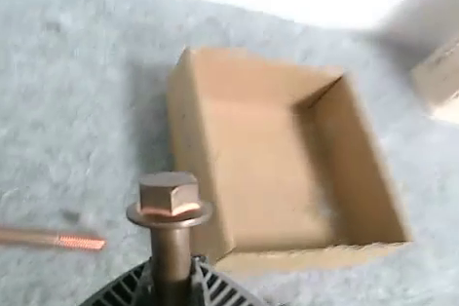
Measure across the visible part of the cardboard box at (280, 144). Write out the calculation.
Actual size ≈ 16.5 cm
Edges: (264, 59), (305, 267)
Apparent size = sqrt((305 - 264)^2 + (267 - 59)^2) = 212 px
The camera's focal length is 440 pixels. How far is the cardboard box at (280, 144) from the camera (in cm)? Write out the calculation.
Distance from the camera = focal length * actual size / apparent size = 440 * 16.5 / 212 = 34.2 cm
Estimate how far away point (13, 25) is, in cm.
32.4
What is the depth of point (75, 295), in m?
0.256
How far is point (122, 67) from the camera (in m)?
0.348
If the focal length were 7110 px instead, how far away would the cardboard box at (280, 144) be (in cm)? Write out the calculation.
Distance from the camera = focal length * actual size / apparent size = 7110 * 16.5 / 212 = 553.4 cm
